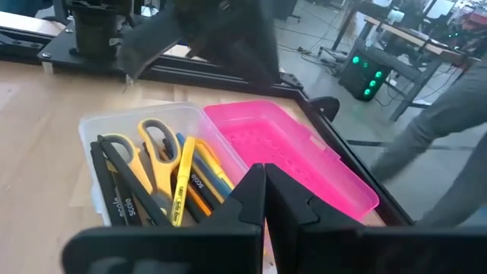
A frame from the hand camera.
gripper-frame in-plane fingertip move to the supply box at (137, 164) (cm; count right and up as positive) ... [-11.1, -5.3]
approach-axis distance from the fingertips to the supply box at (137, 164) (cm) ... 11.4
